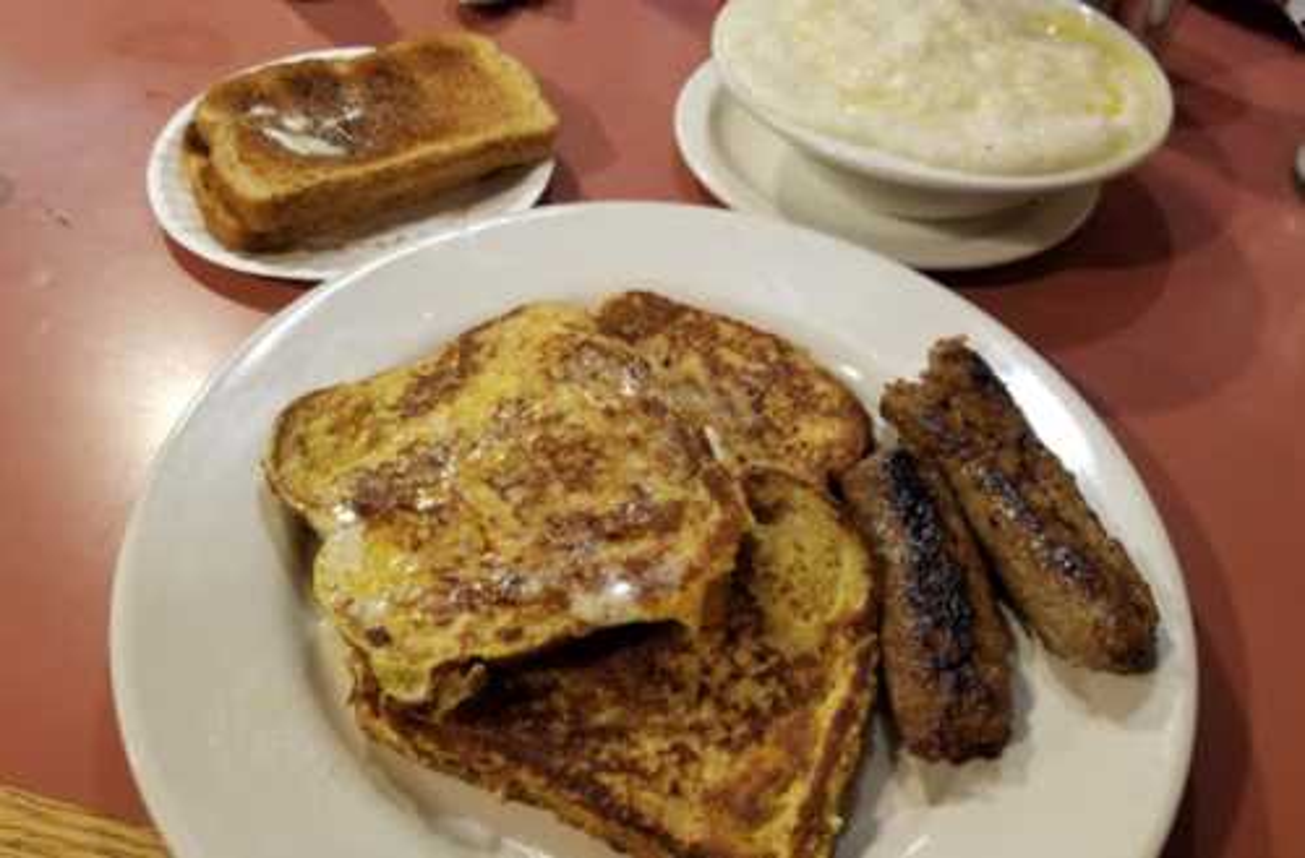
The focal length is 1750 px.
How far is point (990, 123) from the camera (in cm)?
51.5
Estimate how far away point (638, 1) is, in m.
0.67
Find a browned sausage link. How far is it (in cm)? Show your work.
Location: (1027, 515)
Edges: (930, 353), (1139, 668)
Span in the image = √((1139 - 930)² + (668 - 353)²) = 378 px
Actual span ≈ 9.1 cm
Distance from the camera = focal length · actual span / span in the image = 1750 · 9.1 / 378 = 42.1 cm
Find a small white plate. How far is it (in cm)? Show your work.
Location: (849, 196)
Edges: (677, 139), (1058, 243)
Span in the image = √((1058 - 677)² + (243 - 139)²) = 395 px
Actual span ≈ 12.6 cm
Distance from the camera = focal length · actual span / span in the image = 1750 · 12.6 / 395 = 55.8 cm
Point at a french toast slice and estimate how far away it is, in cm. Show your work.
Location: (505, 504)
Edges: (301, 515), (739, 488)
Span in the image = √((739 - 301)² + (515 - 488)²) = 439 px
Actual span ≈ 10.7 cm
Distance from the camera = focal length · actual span / span in the image = 1750 · 10.7 / 439 = 42.7 cm
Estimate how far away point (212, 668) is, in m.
0.41
